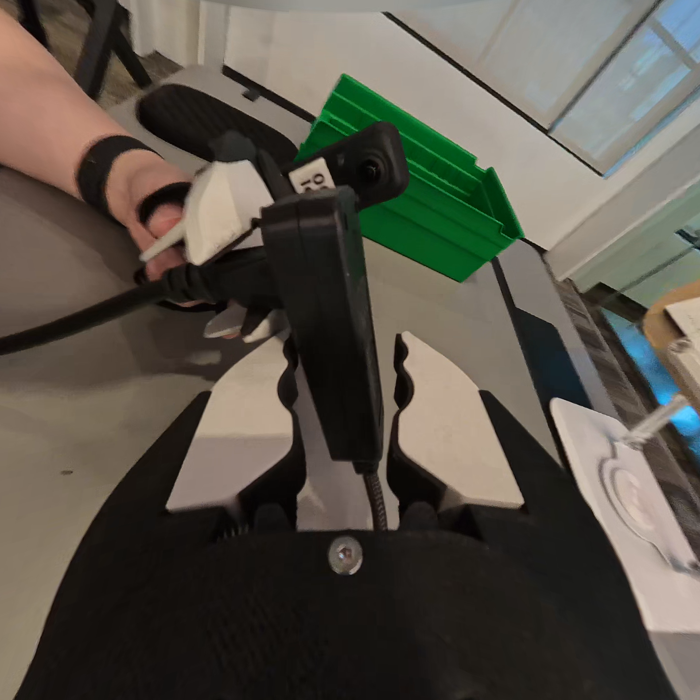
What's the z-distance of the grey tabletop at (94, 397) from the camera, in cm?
That's 17.9 centimetres.
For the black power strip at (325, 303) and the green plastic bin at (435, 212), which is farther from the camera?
The green plastic bin is the more distant one.
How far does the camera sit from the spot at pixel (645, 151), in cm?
It's about 239.4 centimetres away.
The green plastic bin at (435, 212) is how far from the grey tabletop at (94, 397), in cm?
Looks like 37.2 centimetres.
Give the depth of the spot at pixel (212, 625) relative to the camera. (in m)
The depth is 0.043 metres.
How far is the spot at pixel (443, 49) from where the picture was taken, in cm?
Approximately 204.7 centimetres.
